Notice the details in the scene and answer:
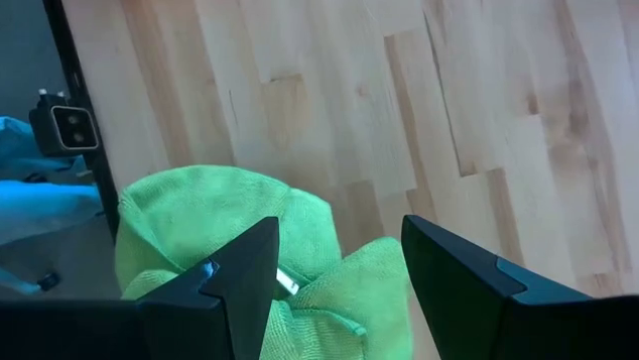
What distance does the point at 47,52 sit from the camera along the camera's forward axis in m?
0.354

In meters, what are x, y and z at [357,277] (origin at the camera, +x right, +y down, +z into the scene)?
(0.027, 0.069, 0.232)

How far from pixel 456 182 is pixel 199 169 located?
0.826ft

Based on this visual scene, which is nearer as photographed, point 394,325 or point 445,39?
point 394,325

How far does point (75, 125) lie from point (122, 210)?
5.57 inches

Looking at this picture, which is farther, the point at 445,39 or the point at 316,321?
the point at 445,39

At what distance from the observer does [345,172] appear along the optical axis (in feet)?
1.122

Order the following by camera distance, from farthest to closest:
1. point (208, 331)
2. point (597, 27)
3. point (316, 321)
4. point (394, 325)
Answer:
point (597, 27), point (394, 325), point (316, 321), point (208, 331)

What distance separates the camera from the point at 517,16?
1.042 feet

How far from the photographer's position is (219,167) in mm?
299

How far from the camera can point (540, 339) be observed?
0.053 m

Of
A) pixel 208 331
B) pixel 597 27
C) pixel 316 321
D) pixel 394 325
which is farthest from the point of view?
pixel 597 27

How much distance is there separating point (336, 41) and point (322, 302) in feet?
0.814

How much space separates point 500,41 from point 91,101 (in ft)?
1.416

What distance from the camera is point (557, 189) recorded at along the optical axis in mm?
329

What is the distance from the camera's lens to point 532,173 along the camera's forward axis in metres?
0.329

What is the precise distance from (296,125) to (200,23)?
147 millimetres

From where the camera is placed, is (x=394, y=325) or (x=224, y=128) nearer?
(x=394, y=325)

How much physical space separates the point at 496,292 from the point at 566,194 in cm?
34.2

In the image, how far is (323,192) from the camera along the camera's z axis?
0.345 m

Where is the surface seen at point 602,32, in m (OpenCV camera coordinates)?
(0.271, -0.141, 0.313)

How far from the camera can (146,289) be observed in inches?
8.47

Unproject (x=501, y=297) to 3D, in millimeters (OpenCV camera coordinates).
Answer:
(34, 22, 61)
